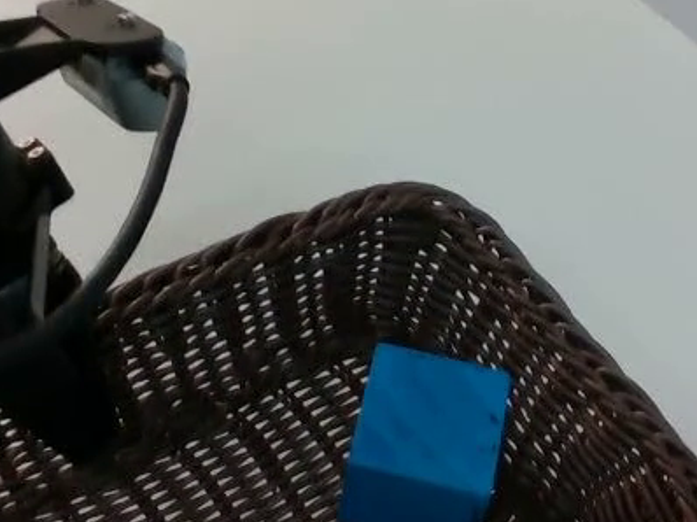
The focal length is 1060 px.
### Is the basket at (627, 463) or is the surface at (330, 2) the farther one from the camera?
The surface at (330, 2).

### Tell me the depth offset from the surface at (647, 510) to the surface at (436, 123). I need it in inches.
Around 11.4 inches.

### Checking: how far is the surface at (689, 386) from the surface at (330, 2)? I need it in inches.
Around 14.4 inches.

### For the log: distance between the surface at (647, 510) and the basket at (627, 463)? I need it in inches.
Around 0.8 inches.

